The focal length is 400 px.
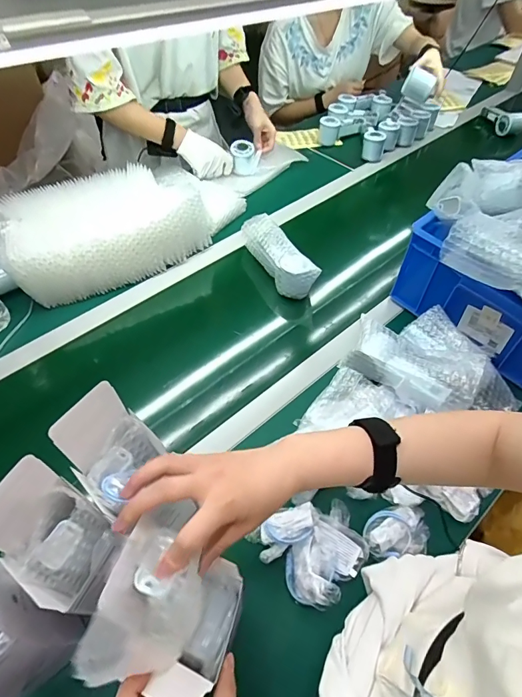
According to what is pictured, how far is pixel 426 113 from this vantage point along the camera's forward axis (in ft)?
3.60

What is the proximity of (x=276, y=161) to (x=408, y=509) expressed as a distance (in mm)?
871

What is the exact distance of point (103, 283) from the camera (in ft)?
2.51

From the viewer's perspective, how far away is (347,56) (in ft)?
4.07

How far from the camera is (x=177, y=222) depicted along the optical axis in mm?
772

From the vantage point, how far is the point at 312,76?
1245mm

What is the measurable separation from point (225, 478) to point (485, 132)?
1334 millimetres

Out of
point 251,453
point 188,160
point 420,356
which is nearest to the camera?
point 251,453

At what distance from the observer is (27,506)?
0.34 m

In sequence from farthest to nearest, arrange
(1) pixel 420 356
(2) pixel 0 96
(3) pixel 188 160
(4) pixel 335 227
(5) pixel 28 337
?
(2) pixel 0 96 → (4) pixel 335 227 → (3) pixel 188 160 → (5) pixel 28 337 → (1) pixel 420 356

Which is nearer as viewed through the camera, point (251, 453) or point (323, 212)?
point (251, 453)

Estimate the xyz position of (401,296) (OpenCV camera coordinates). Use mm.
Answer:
(269, -100, 765)

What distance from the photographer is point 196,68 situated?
0.89m

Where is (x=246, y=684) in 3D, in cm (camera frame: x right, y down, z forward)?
(-1.6, 36.9, 43.9)

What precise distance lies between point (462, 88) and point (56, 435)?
1.60 metres

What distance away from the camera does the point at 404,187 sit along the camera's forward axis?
4.035 feet

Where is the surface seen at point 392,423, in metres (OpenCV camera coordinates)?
(0.119, 0.068, 0.362)

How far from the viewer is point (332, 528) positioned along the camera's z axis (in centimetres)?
51.7

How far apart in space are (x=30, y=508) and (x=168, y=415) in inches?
32.39

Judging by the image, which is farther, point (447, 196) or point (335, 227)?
point (335, 227)

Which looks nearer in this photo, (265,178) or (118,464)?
(118,464)

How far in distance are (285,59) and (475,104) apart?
0.61 m

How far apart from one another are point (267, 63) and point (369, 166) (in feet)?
1.60
